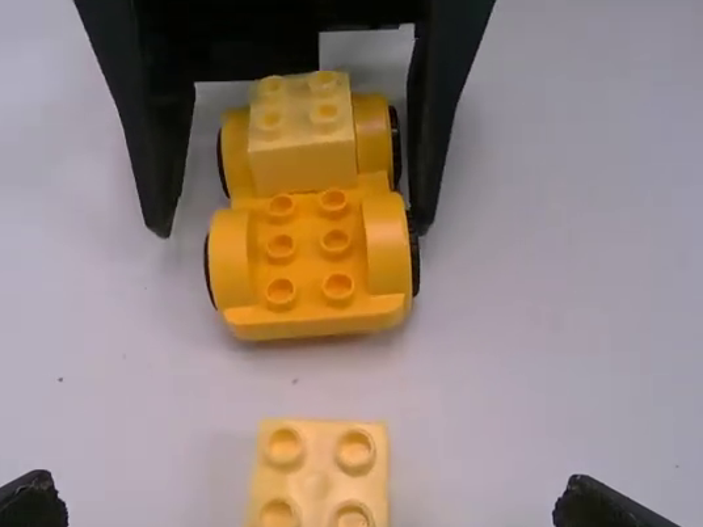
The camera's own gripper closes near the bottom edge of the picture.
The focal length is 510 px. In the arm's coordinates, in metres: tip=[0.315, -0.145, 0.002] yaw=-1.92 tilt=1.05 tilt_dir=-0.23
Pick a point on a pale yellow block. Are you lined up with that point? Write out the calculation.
Pale yellow block: pixel (303, 135)
Spot straight below the gripper: (326, 524)
Offset right in the picture: about 0.000 m
Offset up in the picture: about 0.103 m
Picture right, in the arm's axes = (cos(yaw), sin(yaw)) = (cos(-1.92), sin(-1.92)) = (-0.342, -0.940)
Picture up, in the arm's axes = (-sin(yaw), cos(yaw)) = (0.940, -0.342)
Move = offset right * picture right + offset up * picture up = 0.000 * (-0.342, -0.940) + 0.103 * (0.940, -0.342) = (0.097, -0.035) m
New position = tip + move = (0.315, -0.145) + (0.097, -0.035) = (0.412, -0.180) m
Length of the move = sqrt(0.097^2 + (-0.035)^2) = 0.103 m
Lined up (within 0.02 m)? 0.103 >= 0.02, so no
